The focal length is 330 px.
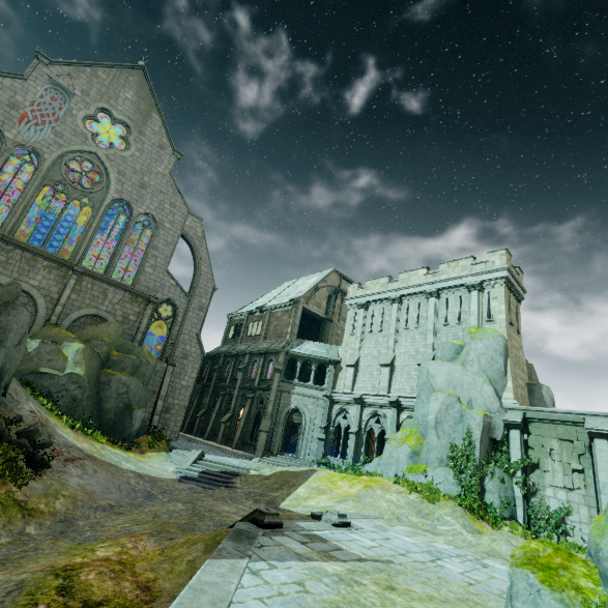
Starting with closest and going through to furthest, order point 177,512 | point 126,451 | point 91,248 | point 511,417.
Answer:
point 177,512
point 511,417
point 126,451
point 91,248

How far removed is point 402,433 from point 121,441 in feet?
59.0

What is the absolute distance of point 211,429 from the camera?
106ft

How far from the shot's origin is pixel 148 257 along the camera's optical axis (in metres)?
28.5

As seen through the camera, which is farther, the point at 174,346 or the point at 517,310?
the point at 174,346

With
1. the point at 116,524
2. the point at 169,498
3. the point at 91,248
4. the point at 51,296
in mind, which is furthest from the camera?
the point at 91,248

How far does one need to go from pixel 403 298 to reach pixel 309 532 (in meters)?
21.5

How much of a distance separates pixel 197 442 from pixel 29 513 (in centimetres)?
2142

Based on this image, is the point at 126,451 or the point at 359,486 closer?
the point at 359,486

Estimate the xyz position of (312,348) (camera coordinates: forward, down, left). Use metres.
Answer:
(30.98, 4.20, -0.76)

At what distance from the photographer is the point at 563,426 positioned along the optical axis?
17.1 meters

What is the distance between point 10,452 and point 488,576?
1570 centimetres

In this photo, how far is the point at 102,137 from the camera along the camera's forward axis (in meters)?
32.4

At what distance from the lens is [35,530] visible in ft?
31.3

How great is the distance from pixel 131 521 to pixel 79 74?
3278cm

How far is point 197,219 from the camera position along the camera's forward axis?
3212 centimetres

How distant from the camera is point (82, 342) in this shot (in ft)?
70.4

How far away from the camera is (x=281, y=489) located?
17258 mm

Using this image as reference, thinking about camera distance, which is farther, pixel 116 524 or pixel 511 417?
pixel 511 417

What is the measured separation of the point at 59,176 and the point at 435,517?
32.4m

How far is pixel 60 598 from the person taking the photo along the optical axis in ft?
18.2

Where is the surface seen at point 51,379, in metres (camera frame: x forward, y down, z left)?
(18.43, 4.28, 14.24)

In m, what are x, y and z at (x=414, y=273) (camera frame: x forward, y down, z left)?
(27.94, -2.49, -9.28)
